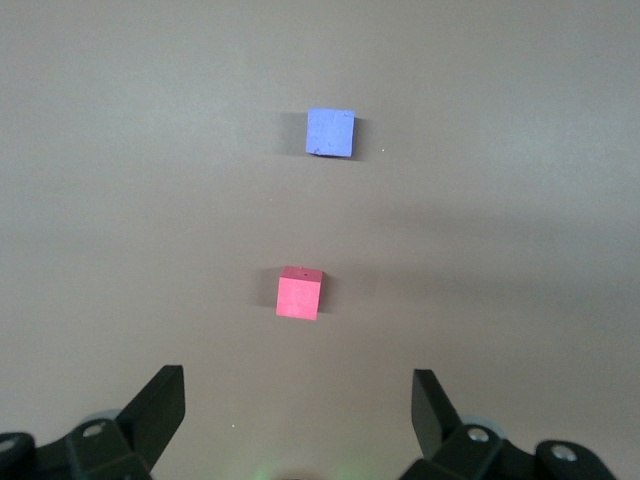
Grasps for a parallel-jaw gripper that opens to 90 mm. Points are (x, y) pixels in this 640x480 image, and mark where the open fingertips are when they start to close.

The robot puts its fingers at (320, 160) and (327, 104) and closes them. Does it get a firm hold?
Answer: Yes

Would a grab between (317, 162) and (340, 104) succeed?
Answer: Yes

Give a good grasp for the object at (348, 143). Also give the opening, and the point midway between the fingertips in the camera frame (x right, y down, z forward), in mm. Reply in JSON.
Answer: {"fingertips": [[301, 131], [359, 136]], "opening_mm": 81, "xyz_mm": [11, -154, 542]}

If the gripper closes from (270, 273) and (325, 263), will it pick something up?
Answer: No

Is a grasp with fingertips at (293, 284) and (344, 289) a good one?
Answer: No

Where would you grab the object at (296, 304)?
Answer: [[274, 287], [326, 295]]

